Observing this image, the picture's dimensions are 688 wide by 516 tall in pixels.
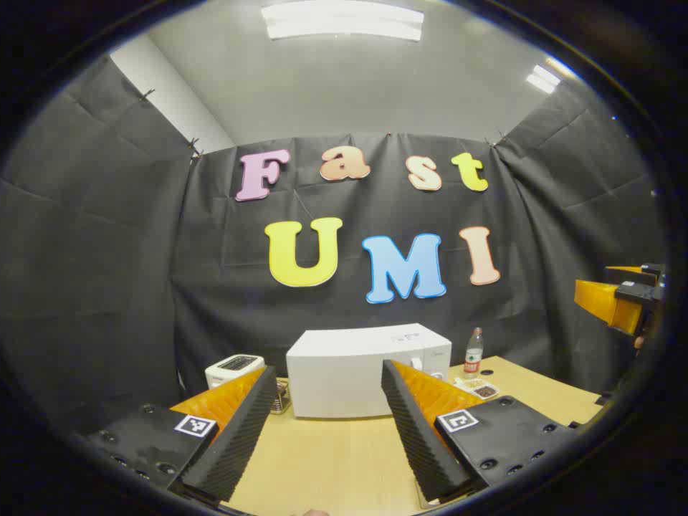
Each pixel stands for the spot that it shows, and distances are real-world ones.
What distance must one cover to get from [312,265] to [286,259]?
0.389 feet

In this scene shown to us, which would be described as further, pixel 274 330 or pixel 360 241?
pixel 360 241

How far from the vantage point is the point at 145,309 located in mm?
681

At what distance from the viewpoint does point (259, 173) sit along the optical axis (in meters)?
1.129

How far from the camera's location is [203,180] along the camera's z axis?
3.590 feet

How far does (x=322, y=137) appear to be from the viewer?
3.974ft

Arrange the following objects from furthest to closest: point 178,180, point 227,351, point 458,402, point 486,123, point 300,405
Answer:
point 486,123 > point 178,180 > point 227,351 > point 300,405 > point 458,402

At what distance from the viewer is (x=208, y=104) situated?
5.691 ft

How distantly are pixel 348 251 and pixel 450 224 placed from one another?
1.769 feet

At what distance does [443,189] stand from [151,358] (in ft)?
5.566

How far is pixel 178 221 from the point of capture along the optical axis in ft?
3.222

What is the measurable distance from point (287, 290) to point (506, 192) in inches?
54.61

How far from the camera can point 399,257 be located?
0.989m

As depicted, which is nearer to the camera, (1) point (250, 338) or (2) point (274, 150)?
(1) point (250, 338)

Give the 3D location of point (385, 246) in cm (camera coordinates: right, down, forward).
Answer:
(18.6, -5.6, 99.8)

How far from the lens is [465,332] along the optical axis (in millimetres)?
898

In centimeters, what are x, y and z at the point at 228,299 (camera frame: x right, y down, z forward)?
(-50.2, 20.8, 89.2)
